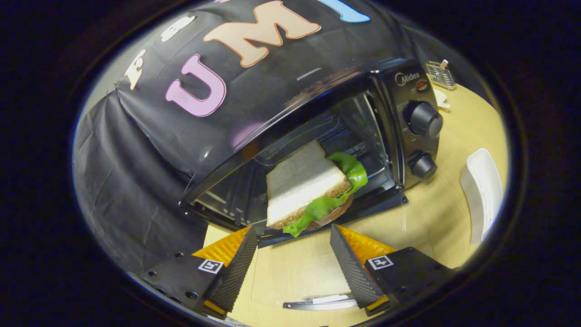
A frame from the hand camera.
Query: Guess how far the surface at (402,151) is from the lens.
A. 50.9 cm
B. 24.8 cm
C. 12.1 cm
Result: C.
Query: Camera-to-surface at (289,82) range?
A. 27.3 cm
B. 47.7 cm
Result: B.
Query: depth check: the surface at (206,135) beyond the surface at (360,193)?
A. No
B. Yes
Result: B.
Query: How much is the distance from the surface at (206,135) to the surface at (360,193)?
A. 71.8 cm
B. 149.7 cm
Result: A.
Query: How far back from the lens is the surface at (222,165)?
A. 25.9 cm
B. 13.4 cm
Result: B.
